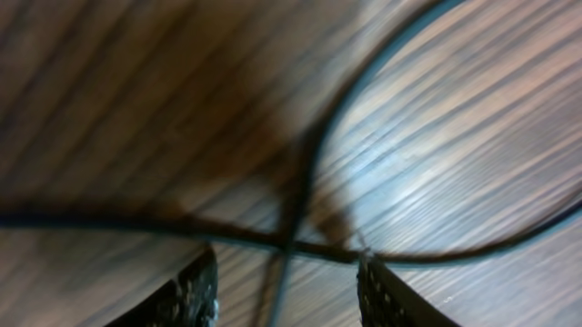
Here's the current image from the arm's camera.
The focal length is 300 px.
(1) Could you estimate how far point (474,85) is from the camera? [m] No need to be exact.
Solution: 0.08
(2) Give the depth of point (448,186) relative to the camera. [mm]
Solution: 96
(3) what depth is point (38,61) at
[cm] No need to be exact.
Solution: 6
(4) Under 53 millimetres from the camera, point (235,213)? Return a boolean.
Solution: False
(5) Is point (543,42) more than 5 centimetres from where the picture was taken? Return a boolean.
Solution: True
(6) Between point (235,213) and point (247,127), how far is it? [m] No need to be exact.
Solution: 0.03
